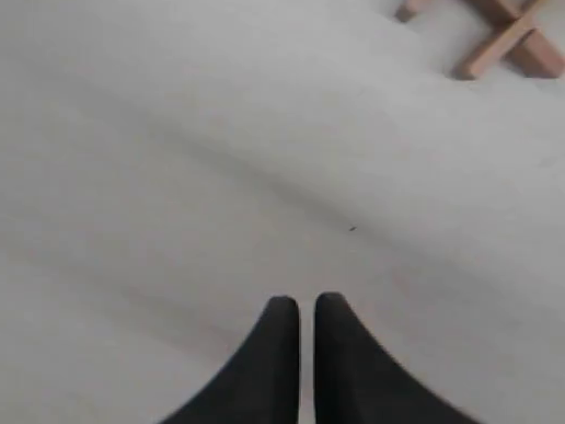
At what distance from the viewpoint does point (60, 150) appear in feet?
0.74

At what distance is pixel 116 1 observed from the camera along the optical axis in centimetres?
21.4

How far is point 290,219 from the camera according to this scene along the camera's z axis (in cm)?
22.6

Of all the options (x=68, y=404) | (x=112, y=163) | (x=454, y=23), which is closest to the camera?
(x=454, y=23)

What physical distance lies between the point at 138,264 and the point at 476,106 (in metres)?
0.15

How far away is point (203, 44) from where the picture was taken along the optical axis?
21.4cm

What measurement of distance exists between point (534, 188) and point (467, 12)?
0.07m

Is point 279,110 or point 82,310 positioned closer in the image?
point 279,110

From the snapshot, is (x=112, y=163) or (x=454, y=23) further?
(x=112, y=163)

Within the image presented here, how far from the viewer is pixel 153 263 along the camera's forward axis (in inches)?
9.21

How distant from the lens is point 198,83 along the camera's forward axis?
0.22 m

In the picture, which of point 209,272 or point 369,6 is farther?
point 209,272

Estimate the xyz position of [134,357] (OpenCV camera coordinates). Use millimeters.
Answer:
(-67, 65, 244)

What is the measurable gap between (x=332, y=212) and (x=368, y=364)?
0.14 metres

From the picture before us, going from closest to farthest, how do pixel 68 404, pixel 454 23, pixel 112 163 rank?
pixel 454 23 → pixel 112 163 → pixel 68 404

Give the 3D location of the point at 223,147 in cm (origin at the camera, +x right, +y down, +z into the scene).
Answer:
(-2.4, -2.7, 22.2)

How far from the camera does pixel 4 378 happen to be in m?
0.25

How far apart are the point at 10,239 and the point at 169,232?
6.9 centimetres

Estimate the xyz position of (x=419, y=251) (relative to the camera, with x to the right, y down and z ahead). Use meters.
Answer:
(0.057, 0.016, 0.226)

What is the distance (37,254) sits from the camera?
9.28 inches

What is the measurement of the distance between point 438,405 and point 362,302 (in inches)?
6.36

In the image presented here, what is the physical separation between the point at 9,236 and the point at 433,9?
19.7 cm

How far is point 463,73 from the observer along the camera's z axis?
205mm
